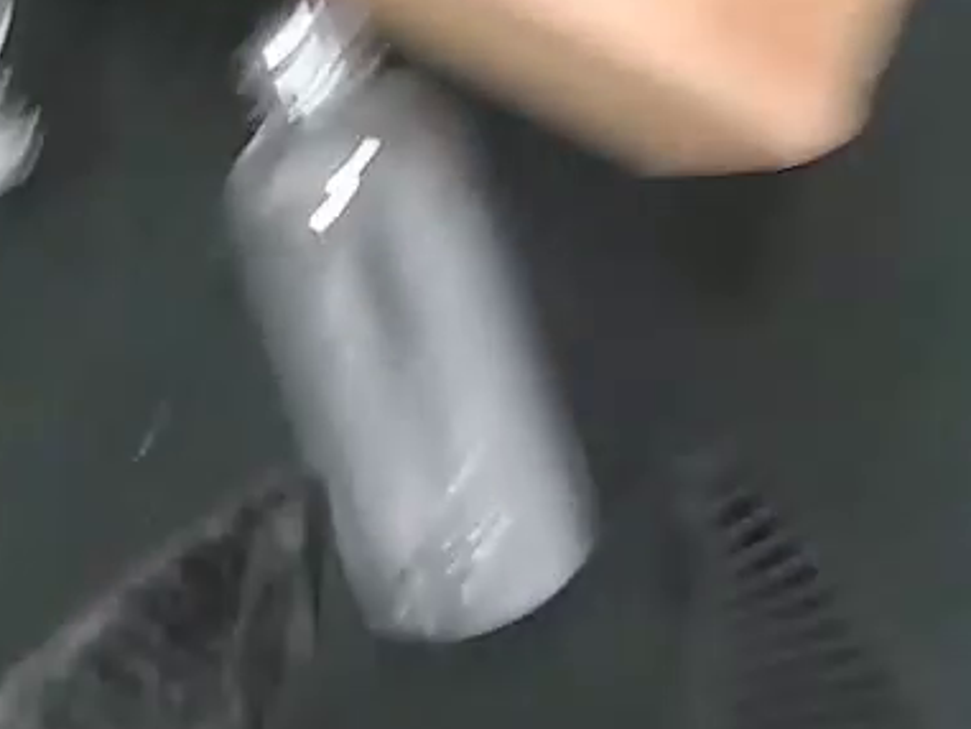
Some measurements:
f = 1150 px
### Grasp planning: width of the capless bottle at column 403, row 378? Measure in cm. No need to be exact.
5 centimeters

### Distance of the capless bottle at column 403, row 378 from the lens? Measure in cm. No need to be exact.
22 centimeters

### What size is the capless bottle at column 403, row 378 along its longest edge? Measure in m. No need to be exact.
0.12 meters

